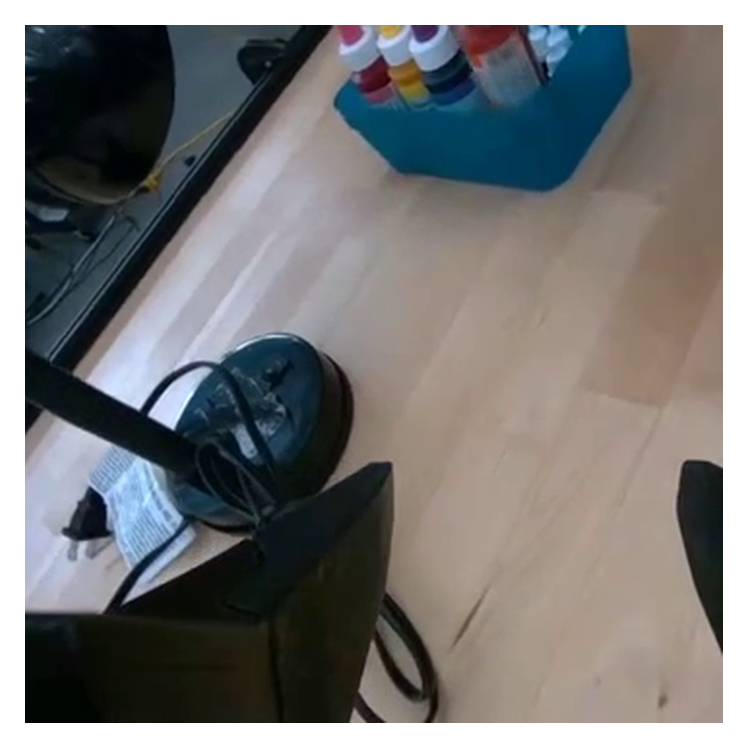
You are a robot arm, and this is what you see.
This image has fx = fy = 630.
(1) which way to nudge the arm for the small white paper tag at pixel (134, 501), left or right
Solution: left
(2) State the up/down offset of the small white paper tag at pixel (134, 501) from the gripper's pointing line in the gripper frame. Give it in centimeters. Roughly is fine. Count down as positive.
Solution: +15
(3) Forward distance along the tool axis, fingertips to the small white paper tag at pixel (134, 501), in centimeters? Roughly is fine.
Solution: 25
